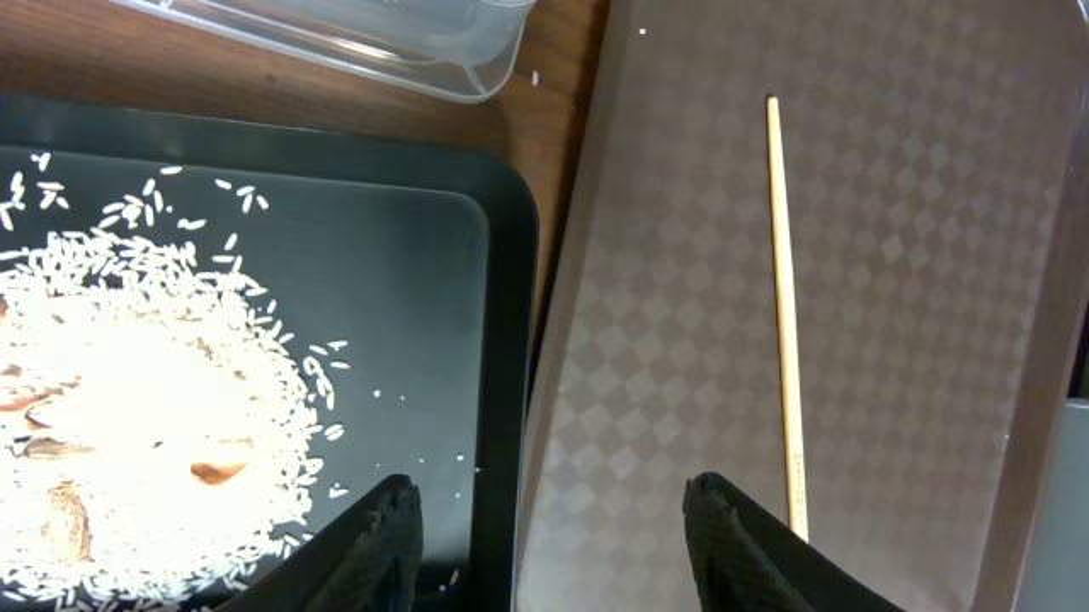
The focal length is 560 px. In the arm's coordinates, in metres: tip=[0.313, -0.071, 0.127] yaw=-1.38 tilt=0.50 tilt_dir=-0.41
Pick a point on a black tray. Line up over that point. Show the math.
Black tray: pixel (387, 247)
Spot straight below the gripper: (448, 373)
Gap right in the picture ≈ -0.024 m
Gap up in the picture ≈ 0.049 m
Picture right, in the arm's axes = (cos(yaw), sin(yaw)) = (cos(-1.38), sin(-1.38)) = (0.190, -0.982)
Picture up, in the arm's axes = (-sin(yaw), cos(yaw)) = (0.982, 0.190)
Move = gap right × picture right + gap up × picture up = -0.024 × (0.190, -0.982) + 0.049 × (0.982, 0.190) = (0.044, 0.033) m
Target = tip + move = (0.313, -0.071) + (0.044, 0.033) = (0.357, -0.038) m
Length of the move = √(0.044² + 0.033²) = 0.055 m
Lined up already (within 0.02 m)? 0.055 ≥ 0.02, so no
